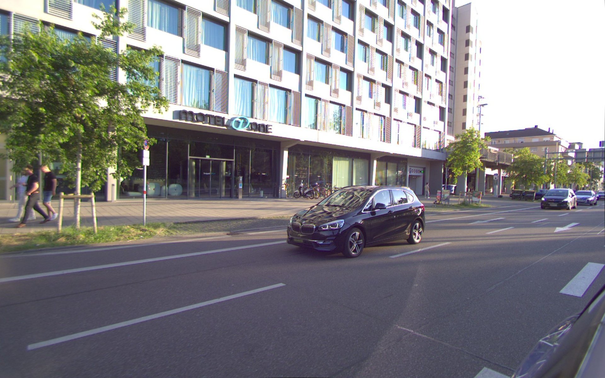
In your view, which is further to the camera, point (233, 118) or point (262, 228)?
point (233, 118)

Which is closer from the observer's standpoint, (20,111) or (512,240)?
(20,111)

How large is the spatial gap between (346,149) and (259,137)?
31.5 feet

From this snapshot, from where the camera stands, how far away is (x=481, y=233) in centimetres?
1009

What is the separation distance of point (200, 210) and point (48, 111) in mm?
7416

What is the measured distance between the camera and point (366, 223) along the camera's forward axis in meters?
7.15

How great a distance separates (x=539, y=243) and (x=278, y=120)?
16.2 metres

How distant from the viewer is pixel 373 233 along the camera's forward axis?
7230mm

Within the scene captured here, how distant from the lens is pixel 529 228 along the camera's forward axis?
38.7 ft

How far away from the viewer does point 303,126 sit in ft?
73.4

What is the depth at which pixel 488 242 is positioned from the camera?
28.5 feet

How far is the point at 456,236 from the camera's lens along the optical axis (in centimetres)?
971

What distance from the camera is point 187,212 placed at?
43.9ft

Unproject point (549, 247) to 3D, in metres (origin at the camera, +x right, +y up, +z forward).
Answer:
(6.34, -1.52, 7.91)

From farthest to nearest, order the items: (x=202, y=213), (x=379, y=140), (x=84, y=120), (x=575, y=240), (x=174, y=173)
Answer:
(x=174, y=173) → (x=379, y=140) → (x=202, y=213) → (x=575, y=240) → (x=84, y=120)

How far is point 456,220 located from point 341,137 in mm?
12419

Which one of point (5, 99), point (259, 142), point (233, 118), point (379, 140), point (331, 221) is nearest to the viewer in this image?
point (331, 221)

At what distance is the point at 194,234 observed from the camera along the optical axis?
962cm

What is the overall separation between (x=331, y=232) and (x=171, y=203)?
11.9 meters

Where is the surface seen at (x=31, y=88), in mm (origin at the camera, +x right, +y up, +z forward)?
(-6284, 2207, 7369)

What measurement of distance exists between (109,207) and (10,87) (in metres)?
7.90

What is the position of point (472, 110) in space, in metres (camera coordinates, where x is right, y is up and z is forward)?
(36.37, 15.07, 65.29)

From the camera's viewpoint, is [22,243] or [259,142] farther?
[259,142]
